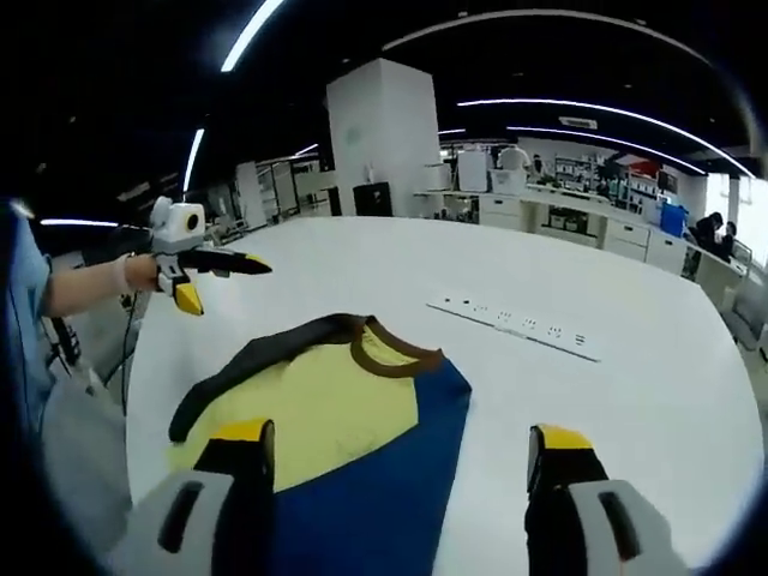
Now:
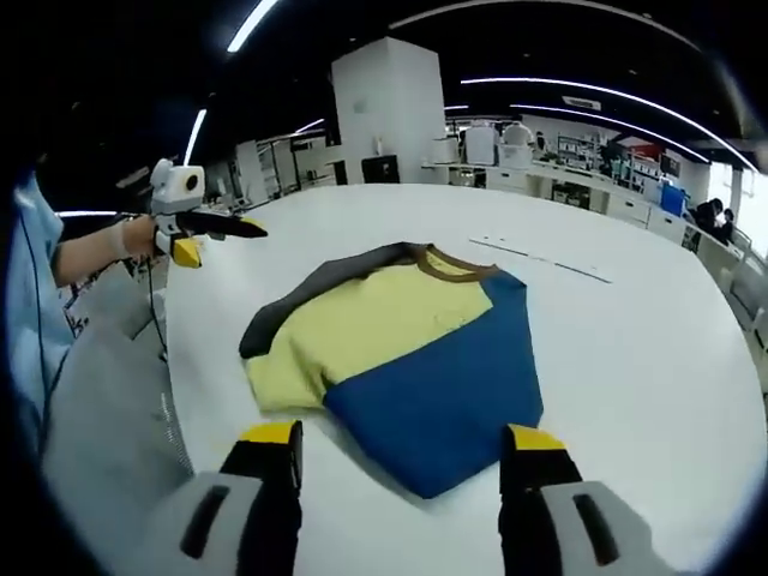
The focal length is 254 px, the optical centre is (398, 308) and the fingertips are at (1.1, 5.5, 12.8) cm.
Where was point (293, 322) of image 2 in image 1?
[210, 413]
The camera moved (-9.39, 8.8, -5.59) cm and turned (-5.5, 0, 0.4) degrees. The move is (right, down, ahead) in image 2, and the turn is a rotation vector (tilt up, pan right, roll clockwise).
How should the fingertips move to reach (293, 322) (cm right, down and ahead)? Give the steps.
Match in image 1: (210, 413)
Lens distortion: too large to triangulate
Estimated depth ≈ 27.6 cm
Right of the camera ≈ -12.2 cm
Down from the camera ≈ 1.6 cm
From the fingertips = (right, down, depth) − fingertips = (-12.2, 1.6, 27.6) − (1.1, 5.5, 12.8) = (-13.3, -3.9, 14.8) cm
Between the fingers? no
